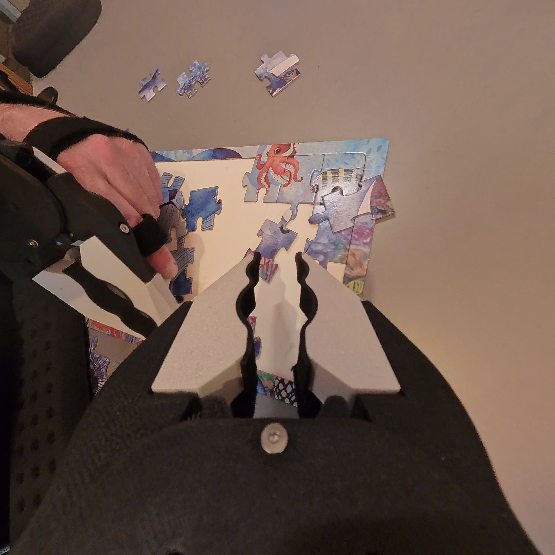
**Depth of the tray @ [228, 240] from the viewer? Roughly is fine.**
22 cm

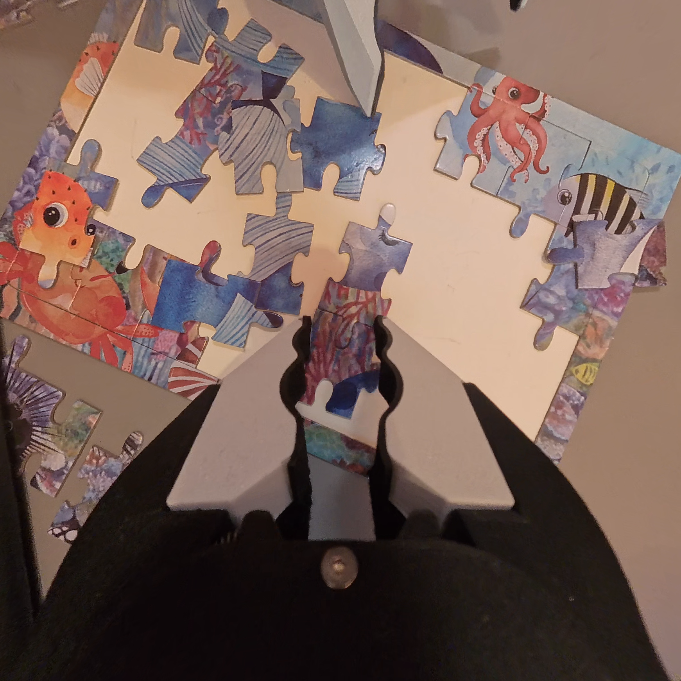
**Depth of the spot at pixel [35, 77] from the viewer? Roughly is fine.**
16 cm

